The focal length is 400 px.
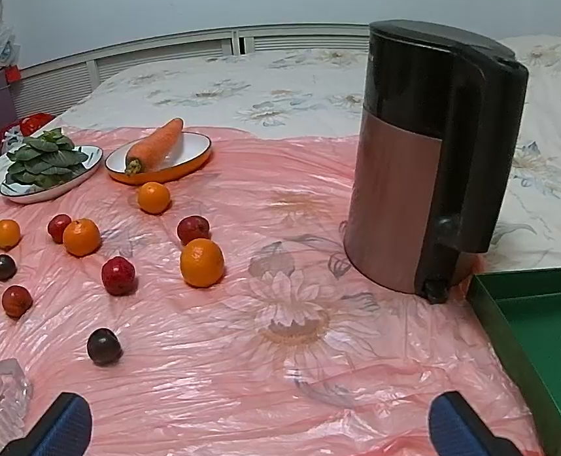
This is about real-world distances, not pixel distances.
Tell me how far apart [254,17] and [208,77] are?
92.0 cm

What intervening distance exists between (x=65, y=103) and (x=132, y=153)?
1.91 m

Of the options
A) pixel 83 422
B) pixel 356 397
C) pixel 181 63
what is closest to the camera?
pixel 83 422

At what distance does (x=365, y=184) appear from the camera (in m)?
0.36

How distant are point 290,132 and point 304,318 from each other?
0.44 meters

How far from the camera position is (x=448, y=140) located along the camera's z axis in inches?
11.29

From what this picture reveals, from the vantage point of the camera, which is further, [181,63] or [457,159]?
[181,63]

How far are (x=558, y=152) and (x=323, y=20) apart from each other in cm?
152.8

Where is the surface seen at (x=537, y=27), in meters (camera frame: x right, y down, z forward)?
(1.432, -1.166, 1.713)

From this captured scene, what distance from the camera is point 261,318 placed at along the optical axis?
32.0 cm

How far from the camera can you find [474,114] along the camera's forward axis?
26.6cm

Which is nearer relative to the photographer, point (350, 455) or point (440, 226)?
point (350, 455)

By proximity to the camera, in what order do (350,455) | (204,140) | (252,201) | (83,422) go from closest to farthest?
(83,422) → (350,455) → (252,201) → (204,140)

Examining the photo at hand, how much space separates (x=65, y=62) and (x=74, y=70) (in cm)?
7.9

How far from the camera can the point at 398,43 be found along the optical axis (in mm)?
275

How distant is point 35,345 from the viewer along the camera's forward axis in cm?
29.6

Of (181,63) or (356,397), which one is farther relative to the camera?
(181,63)

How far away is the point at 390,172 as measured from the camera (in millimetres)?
332

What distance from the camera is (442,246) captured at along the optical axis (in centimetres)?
33.5

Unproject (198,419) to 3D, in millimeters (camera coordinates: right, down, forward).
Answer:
(-52, 121, 233)

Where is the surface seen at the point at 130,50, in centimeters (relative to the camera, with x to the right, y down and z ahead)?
(-77.7, -97.1, 189.5)

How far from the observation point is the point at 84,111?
98.5 centimetres

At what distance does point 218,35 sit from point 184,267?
6.092 feet
